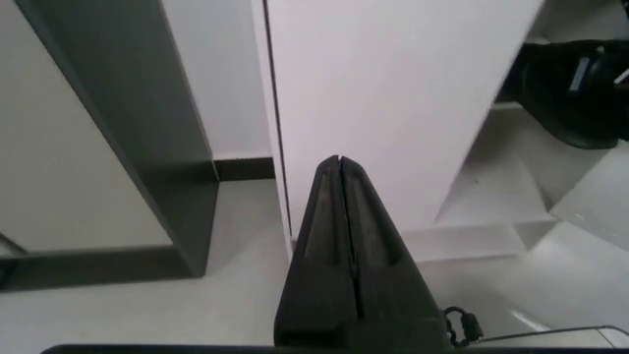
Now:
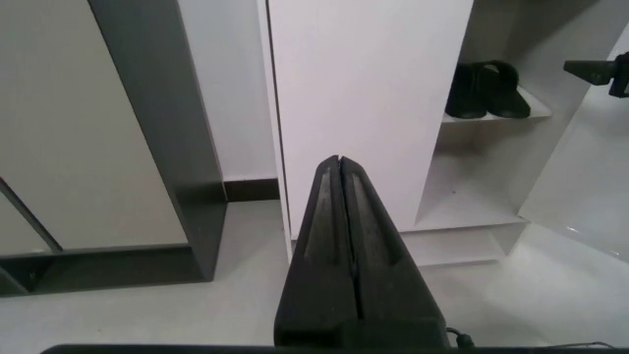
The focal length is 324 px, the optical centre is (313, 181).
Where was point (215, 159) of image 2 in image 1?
[203, 137]
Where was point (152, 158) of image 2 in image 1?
[119, 159]
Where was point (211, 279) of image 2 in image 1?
[203, 274]
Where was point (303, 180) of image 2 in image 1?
[307, 181]
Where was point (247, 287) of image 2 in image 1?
[243, 284]
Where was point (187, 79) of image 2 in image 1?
[160, 45]
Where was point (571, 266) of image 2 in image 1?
[596, 262]
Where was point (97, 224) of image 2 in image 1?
[64, 227]
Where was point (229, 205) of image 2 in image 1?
[221, 185]
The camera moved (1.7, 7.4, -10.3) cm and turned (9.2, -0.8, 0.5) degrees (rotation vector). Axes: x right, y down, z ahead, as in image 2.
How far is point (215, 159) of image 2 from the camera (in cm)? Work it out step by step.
Match in image 1: (203, 137)
Lens distortion: small
With the camera's turn undone = (203, 137) rotated by (-9.2, 0.8, -0.5) degrees = (209, 190)
Shift in y = 190 - 159 = 31 px
Pixels from centre = 190 - 181 = 9 px
Depth = (focal length × move down - pixels from centre × move ahead) / shift = (324 × 7.4 - 9 × (-10.3)) / 31 = (2397.6 - (-92.7)) / 31 = 2490.3 / 31 = 80.3 cm
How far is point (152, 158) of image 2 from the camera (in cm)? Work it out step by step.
Match in image 1: (119, 159)
Lens distortion: small
With the camera's turn undone = (119, 159) rotated by (-9.2, 0.8, -0.5) degrees = (125, 213)
Shift in y = 213 - 158 = 55 px
Pixels from centre = 213 - 181 = 32 px
Depth = (focal length × move down - pixels from centre × move ahead) / shift = (324 × 7.4 - 32 × (-10.3)) / 55 = (2397.6 - (-329.6)) / 55 = 2727.2 / 55 = 49.6 cm
